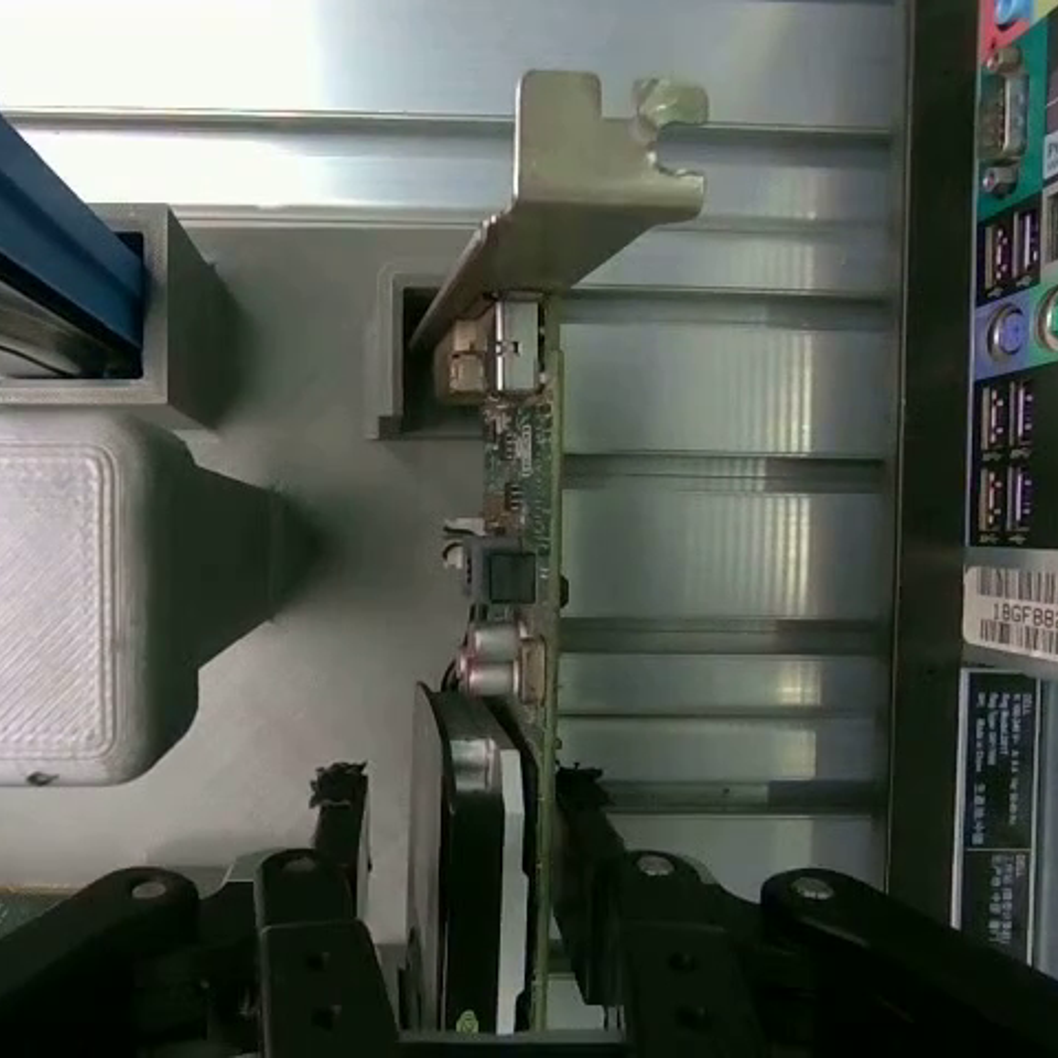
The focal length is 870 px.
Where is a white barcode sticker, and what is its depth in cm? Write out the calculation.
Location: (1039, 618)
Opposite edges: (1029, 656), (1035, 568)
Size in the image = √((1035 − 1029)² + (656 − 568)²) = 88 px
Physical size ≈ 1.8 cm
Depth = focal length × physical size / size in the image = 870 × 1.8 / 88 = 17.8 cm
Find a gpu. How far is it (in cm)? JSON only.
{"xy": [510, 510], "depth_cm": 14.6}
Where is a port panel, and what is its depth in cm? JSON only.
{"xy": [1039, 333], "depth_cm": 17.2}
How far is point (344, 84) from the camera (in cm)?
20.5
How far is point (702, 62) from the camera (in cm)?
20.5
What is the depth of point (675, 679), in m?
0.210
